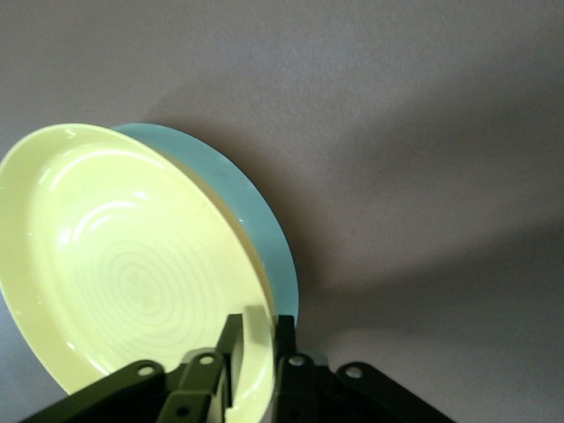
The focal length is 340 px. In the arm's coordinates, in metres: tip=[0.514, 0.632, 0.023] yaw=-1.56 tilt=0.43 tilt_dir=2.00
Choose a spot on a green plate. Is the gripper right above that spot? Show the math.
Green plate: pixel (255, 228)
Going straight down, the gripper lands at: (267, 329)
Error right in the picture ≈ -0.011 m
Error up in the picture ≈ 0.047 m
Picture right, in the arm's axes = (cos(yaw), sin(yaw)) = (cos(-1.56), sin(-1.56)) = (0.011, -1.000)
Picture up, in the arm's axes = (-sin(yaw), cos(yaw)) = (1.000, 0.011)
Move = error right × picture right + error up × picture up = -0.011 × (0.011, -1.000) + 0.047 × (1.000, 0.011) = (0.047, 0.012) m
New position = tip + move = (0.514, 0.632) + (0.047, 0.012) = (0.561, 0.644) m
Distance to move = √(0.047² + 0.012²) = 0.049 m
Lined up (within 0.02 m)? 0.049 ≥ 0.02, so no
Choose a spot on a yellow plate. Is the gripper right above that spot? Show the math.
Yellow plate: pixel (122, 263)
Going straight down, the gripper lands at: (267, 329)
Error right in the picture ≈ -0.094 m
Error up in the picture ≈ 0.019 m
Picture right, in the arm's axes = (cos(yaw), sin(yaw)) = (cos(-1.56), sin(-1.56)) = (0.011, -1.000)
Picture up, in the arm's axes = (-sin(yaw), cos(yaw)) = (1.000, 0.011)
Move = error right × picture right + error up × picture up = -0.094 × (0.011, -1.000) + 0.019 × (1.000, 0.011) = (0.018, 0.094) m
New position = tip + move = (0.514, 0.632) + (0.018, 0.094) = (0.532, 0.726) m
Distance to move = √(0.018² + 0.094²) = 0.096 m
Lined up (within 0.02 m)? 0.096 ≥ 0.02, so no
